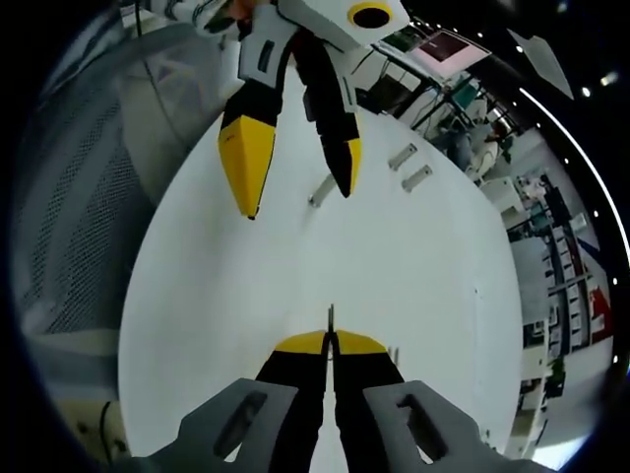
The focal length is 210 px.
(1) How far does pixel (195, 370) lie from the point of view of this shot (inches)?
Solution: 5.2 in
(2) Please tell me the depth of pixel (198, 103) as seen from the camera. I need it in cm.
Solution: 20.9 cm
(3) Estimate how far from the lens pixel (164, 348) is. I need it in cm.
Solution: 12.5 cm
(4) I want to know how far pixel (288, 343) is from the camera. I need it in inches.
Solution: 3.6 in
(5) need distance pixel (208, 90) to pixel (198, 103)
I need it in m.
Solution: 0.029 m
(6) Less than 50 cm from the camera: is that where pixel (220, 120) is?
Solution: yes
